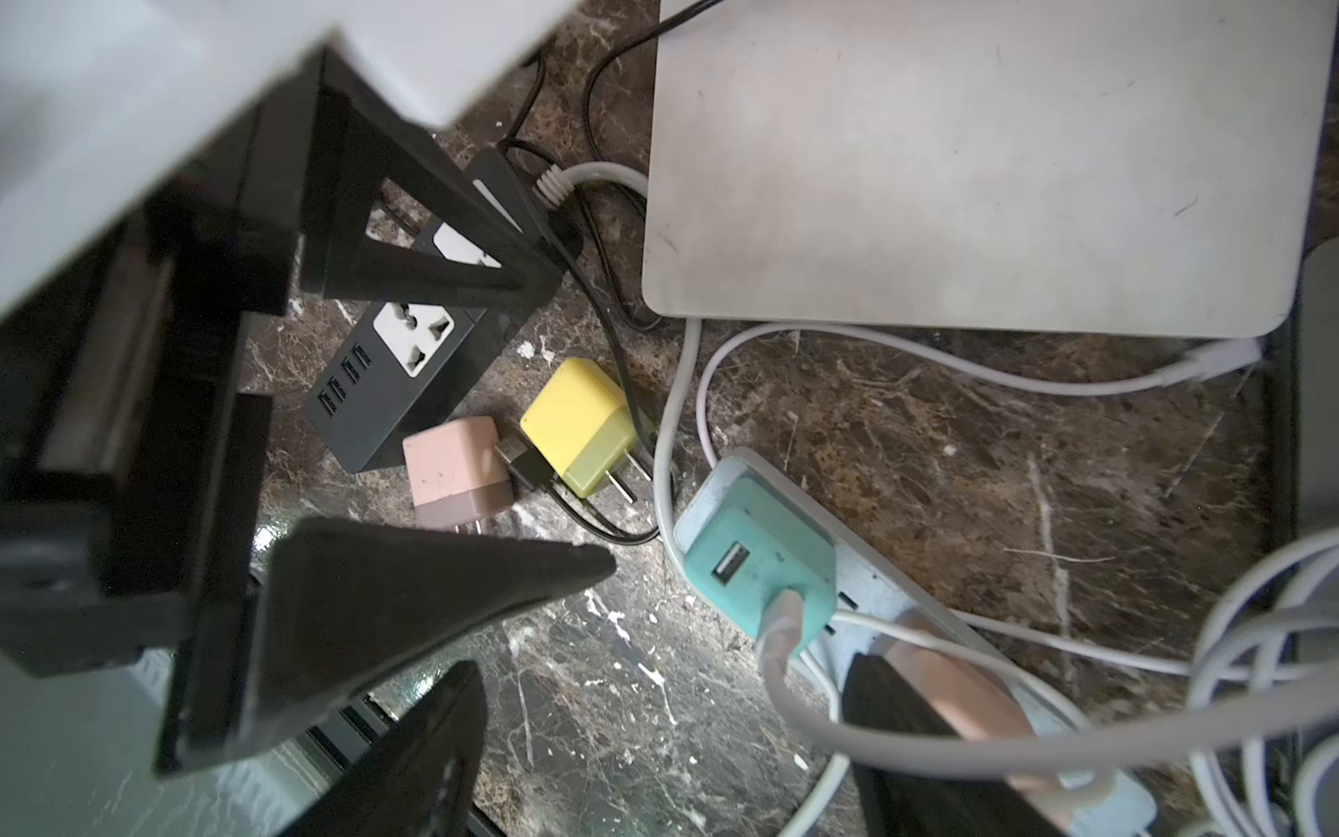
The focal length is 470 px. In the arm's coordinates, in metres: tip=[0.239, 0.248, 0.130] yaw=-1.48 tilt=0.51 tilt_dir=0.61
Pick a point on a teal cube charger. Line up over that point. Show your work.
Teal cube charger: pixel (760, 550)
Where the gripper would land: (707, 602)
Error right in the image ≈ 0.014 m
Error up in the image ≈ 0.016 m
Image right, in the arm's axes = (cos(yaw), sin(yaw)) = (cos(-1.48), sin(-1.48)) = (0.091, -0.996)
Image up, in the arm's axes = (-sin(yaw), cos(yaw)) = (0.996, 0.091)
Move = error right · image right + error up · image up = 0.014 · (0.091, -0.996) + 0.016 · (0.996, 0.091) = (0.017, -0.012) m
New position = tip + move = (0.239, 0.248) + (0.017, -0.012) = (0.256, 0.236) m
Length of the move = √(0.017² + (-0.012)²) = 0.021 m
Lined up before the move (within 0.02 m)? 0.021 ≥ 0.02, so no
